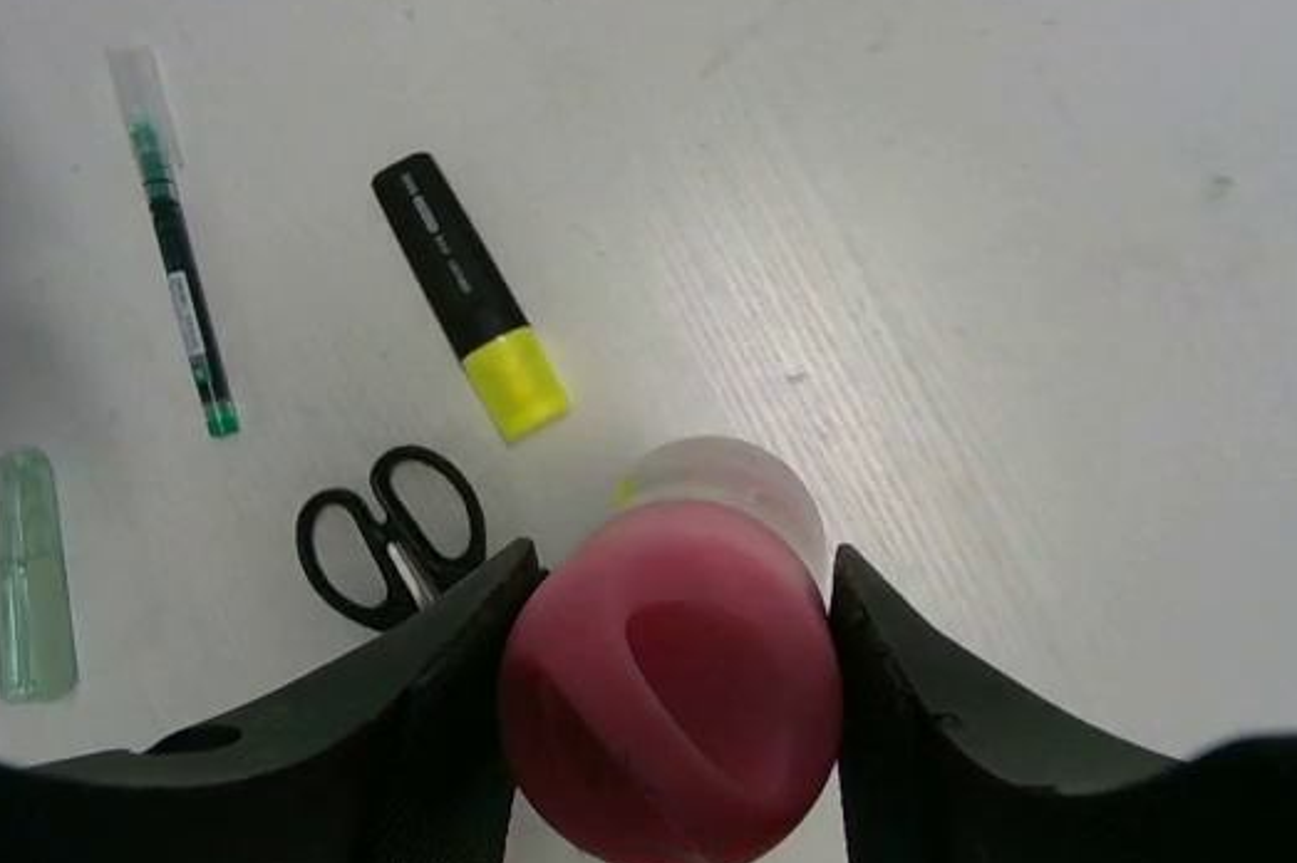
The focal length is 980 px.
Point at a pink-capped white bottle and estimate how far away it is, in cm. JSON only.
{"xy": [670, 705], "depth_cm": 10.8}
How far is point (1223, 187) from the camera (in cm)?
36.1
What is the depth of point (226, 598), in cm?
34.1
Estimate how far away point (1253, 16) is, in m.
0.36
